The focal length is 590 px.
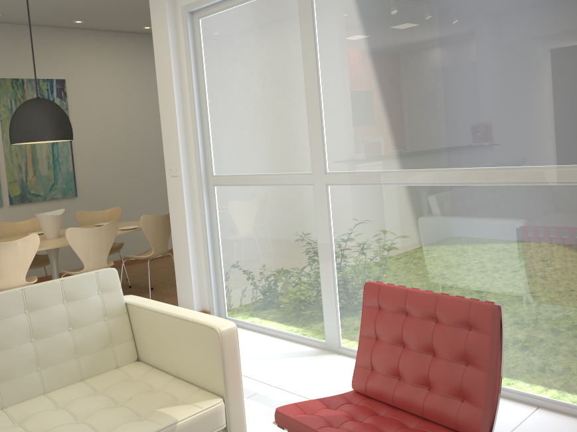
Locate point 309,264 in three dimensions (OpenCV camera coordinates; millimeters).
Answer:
(150, 348, 4288)

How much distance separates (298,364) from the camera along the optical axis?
159 inches

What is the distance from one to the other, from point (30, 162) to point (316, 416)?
592 centimetres

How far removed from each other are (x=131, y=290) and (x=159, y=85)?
260 centimetres

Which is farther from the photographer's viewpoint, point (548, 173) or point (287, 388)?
point (287, 388)

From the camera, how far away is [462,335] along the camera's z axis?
93.4 inches

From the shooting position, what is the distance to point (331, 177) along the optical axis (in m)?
3.98

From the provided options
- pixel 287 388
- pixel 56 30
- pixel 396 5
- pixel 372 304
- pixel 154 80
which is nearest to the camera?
pixel 372 304

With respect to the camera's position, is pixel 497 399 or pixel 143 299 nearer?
pixel 497 399

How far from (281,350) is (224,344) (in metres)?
1.85

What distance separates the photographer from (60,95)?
7.38 meters

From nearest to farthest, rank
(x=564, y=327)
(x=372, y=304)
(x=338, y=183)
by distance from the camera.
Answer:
(x=372, y=304) → (x=564, y=327) → (x=338, y=183)

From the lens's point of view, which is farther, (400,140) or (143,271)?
(143,271)

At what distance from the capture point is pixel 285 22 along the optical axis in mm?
4095

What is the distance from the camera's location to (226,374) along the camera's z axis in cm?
258

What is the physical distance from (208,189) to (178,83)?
0.94m

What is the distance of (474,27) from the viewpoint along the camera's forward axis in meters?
3.09

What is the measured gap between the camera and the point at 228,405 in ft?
8.49

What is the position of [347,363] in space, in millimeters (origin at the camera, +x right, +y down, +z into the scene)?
(394, 981, 3983)

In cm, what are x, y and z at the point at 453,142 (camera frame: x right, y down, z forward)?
(93, -42, 329)

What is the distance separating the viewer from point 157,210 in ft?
27.7

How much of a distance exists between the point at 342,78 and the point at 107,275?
1.90 m

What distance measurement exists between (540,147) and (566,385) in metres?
1.22
